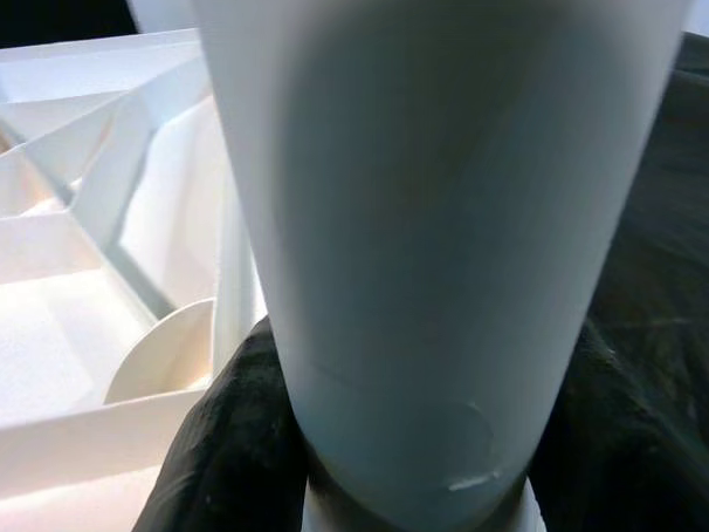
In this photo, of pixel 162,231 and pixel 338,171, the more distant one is pixel 162,231.
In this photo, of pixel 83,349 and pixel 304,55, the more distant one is pixel 83,349.
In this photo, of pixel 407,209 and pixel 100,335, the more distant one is pixel 100,335.
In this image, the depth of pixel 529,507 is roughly 6.7 centimetres.
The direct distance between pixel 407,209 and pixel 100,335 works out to 17.2 centimetres.
